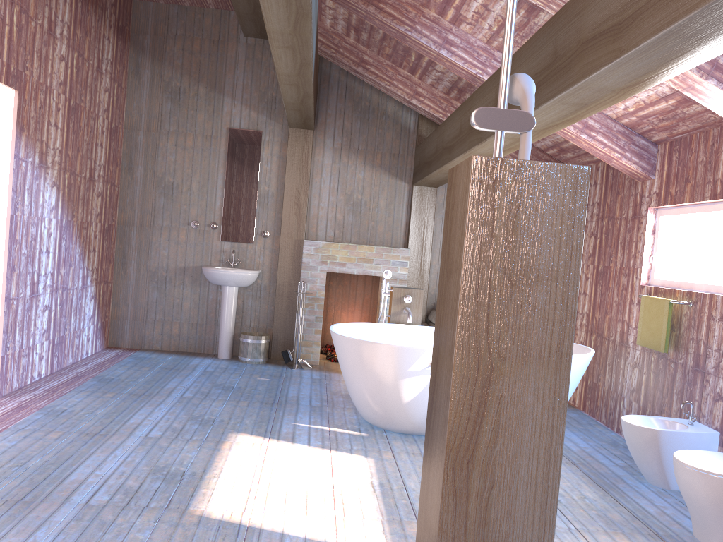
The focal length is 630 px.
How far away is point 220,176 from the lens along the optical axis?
6639mm

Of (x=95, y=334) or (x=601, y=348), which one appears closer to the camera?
(x=601, y=348)

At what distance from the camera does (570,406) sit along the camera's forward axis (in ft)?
18.5

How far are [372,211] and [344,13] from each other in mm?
2100

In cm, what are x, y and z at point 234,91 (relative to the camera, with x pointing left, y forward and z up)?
(134, 661, 190)

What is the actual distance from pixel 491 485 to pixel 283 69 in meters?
3.66

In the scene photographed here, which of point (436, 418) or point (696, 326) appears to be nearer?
point (436, 418)

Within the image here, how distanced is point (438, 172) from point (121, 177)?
337cm

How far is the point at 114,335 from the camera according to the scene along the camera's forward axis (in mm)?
6631

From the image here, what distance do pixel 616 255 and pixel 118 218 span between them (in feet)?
16.0

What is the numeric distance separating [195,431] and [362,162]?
3660mm

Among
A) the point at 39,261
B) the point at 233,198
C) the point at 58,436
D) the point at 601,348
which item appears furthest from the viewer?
the point at 233,198

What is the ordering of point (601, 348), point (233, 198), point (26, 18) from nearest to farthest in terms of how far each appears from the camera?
point (26, 18)
point (601, 348)
point (233, 198)

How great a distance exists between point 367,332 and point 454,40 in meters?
2.34

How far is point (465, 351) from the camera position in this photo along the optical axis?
1329 mm

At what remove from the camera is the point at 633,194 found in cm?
494

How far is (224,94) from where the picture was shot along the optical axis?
21.7 ft

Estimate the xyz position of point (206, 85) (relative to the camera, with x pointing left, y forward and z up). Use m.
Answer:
(1.63, 6.59, 1.95)

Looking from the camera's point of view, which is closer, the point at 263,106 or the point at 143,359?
the point at 143,359

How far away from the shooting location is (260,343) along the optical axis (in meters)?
6.36

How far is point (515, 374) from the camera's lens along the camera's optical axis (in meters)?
1.34

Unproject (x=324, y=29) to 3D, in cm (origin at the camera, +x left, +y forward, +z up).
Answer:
(35, 597, 230)

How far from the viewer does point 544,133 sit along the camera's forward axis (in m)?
3.45
